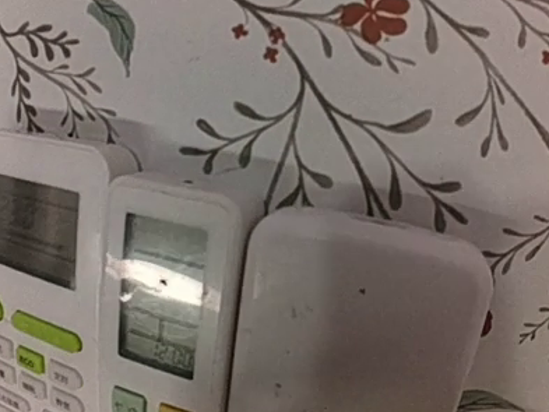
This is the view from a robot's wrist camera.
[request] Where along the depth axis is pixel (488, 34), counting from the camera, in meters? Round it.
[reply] 0.10 meters
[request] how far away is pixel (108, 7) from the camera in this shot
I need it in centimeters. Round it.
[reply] 12 centimeters
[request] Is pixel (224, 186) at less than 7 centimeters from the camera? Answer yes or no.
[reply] no
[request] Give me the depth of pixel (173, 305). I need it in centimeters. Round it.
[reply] 11 centimeters
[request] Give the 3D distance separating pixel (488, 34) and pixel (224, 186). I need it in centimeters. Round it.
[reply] 7 centimeters
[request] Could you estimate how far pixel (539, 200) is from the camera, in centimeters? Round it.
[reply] 10 centimeters
